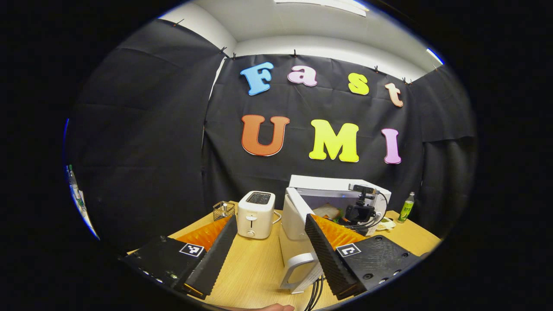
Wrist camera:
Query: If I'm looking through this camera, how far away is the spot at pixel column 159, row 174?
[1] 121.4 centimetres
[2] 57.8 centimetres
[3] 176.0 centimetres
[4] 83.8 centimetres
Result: 2
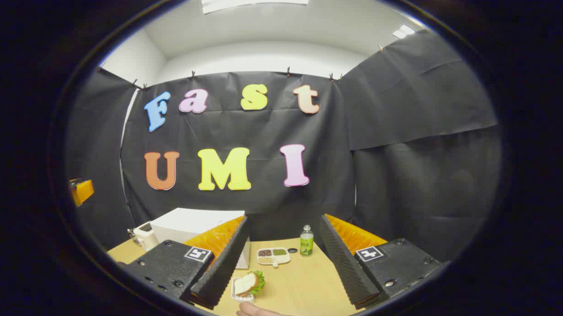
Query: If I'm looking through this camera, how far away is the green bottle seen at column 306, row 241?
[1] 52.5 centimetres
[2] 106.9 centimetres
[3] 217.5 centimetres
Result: 1
